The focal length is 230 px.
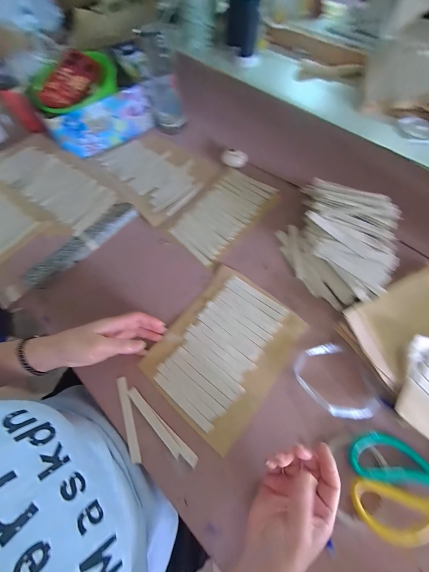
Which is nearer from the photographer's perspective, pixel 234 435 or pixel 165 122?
pixel 234 435

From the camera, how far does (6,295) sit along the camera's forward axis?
1.336ft

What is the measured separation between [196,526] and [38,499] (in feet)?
0.643

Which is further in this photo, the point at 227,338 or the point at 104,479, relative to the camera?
the point at 227,338

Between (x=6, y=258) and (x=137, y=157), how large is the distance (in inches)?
14.07

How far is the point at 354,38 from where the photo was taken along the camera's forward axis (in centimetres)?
57.1

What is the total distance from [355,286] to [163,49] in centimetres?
60.3

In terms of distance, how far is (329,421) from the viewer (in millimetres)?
331

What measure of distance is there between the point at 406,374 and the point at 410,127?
45.1 centimetres

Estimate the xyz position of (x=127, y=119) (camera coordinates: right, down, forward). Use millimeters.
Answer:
(-219, -419, 586)

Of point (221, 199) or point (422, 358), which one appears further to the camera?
point (221, 199)

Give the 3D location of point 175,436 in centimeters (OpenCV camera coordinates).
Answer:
(-5.6, 21.7, 33.4)

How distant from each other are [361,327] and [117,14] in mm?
1057

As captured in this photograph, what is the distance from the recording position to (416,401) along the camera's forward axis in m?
0.305

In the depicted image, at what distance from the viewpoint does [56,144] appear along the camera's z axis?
561mm

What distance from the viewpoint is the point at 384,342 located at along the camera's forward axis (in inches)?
13.40

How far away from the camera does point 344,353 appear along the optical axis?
356 mm

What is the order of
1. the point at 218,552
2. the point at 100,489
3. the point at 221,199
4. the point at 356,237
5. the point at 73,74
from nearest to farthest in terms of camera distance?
the point at 100,489
the point at 218,552
the point at 356,237
the point at 221,199
the point at 73,74

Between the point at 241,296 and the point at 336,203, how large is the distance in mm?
230

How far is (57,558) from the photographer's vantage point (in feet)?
0.591

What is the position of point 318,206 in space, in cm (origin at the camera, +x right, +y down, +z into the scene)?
(18.2, -13.8, 40.4)

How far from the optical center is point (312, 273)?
1.382 ft

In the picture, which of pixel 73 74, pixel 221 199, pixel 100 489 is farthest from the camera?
pixel 73 74
